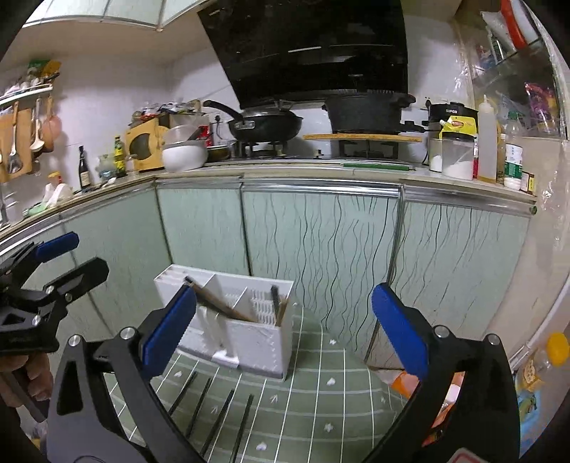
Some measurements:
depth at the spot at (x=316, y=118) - 102 centimeters.
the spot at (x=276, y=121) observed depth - 76 centimeters.
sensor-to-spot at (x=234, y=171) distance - 64 centimeters.
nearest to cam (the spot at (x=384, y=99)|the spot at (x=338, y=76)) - The spot at (x=384, y=99).
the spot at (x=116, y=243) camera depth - 67 centimeters.
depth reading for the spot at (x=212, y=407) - 27 centimeters.
